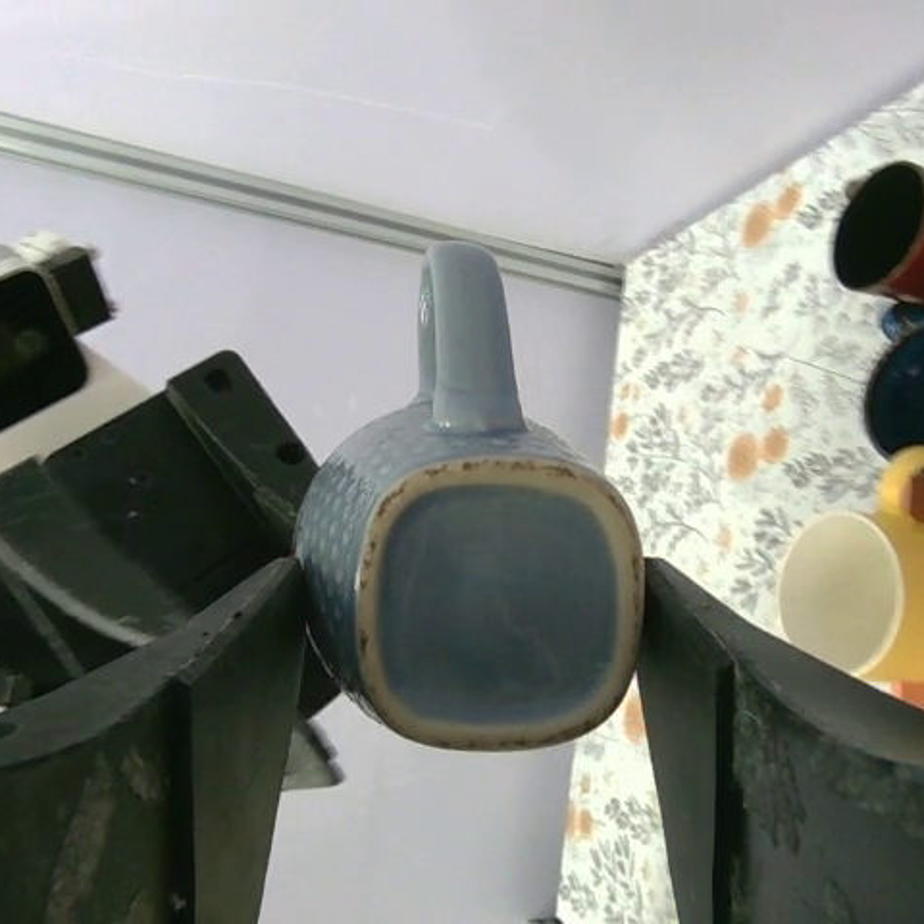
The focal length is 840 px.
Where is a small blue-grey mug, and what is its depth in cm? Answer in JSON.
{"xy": [468, 539], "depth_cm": 11.7}
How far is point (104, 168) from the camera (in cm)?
80.2
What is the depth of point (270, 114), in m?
0.710
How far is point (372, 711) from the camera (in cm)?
12.0
